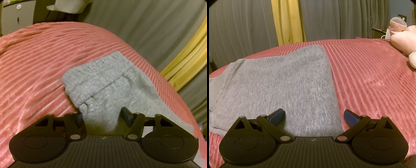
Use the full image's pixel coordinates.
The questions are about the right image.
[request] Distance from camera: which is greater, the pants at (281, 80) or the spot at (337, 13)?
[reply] the spot at (337, 13)
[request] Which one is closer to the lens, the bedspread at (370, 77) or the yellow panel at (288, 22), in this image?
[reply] the bedspread
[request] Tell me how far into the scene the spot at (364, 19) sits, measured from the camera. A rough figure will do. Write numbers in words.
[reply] ninety-one centimetres
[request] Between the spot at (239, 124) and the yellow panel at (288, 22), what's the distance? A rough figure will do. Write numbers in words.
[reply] one hundred fourteen centimetres
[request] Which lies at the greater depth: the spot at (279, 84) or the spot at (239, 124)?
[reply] the spot at (279, 84)
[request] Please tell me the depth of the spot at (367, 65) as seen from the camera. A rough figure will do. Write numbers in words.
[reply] twenty-three centimetres
